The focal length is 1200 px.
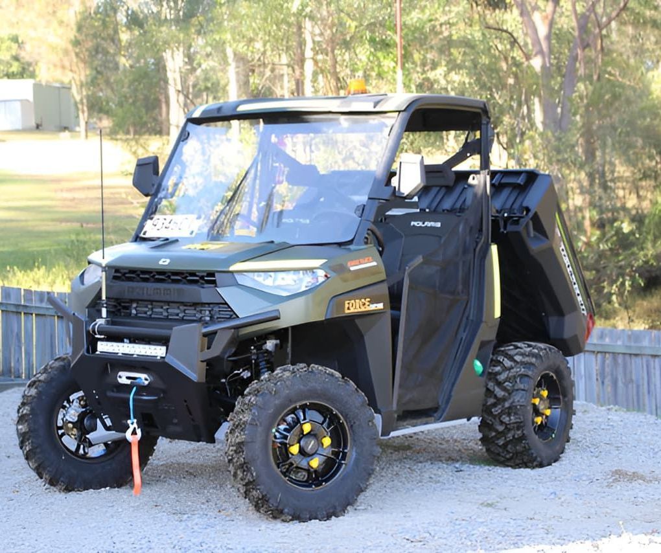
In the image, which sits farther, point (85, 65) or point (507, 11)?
point (85, 65)

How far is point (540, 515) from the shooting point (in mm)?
6652

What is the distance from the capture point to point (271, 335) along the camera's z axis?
22.1 feet

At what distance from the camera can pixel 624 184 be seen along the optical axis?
80.3 feet

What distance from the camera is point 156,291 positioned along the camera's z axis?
260 inches

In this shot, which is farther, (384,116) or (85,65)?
(85,65)

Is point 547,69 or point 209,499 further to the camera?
point 547,69

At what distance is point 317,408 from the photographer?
21.5ft

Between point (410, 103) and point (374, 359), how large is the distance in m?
1.52

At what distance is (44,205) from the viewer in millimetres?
36562

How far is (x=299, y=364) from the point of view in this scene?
21.5 ft

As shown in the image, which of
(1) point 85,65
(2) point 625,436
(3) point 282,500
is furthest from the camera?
(1) point 85,65

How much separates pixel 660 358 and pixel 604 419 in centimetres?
290

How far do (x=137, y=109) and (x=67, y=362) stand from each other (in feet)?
68.3

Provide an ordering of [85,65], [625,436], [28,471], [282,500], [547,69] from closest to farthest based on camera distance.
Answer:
1. [282,500]
2. [28,471]
3. [625,436]
4. [547,69]
5. [85,65]

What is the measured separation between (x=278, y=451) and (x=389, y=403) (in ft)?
2.84

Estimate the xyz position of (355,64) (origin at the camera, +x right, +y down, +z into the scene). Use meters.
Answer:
(0.51, -4.36, 24.73)

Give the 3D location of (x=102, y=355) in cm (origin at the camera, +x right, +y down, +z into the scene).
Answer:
(-126, 43, 663)

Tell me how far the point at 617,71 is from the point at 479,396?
19767mm

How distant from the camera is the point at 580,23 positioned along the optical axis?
2650 centimetres

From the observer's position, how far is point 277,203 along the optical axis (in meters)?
7.10

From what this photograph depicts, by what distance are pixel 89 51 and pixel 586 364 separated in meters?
27.7

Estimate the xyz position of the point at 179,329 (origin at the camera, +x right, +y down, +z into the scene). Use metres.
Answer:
(-0.79, 0.28, 6.29)
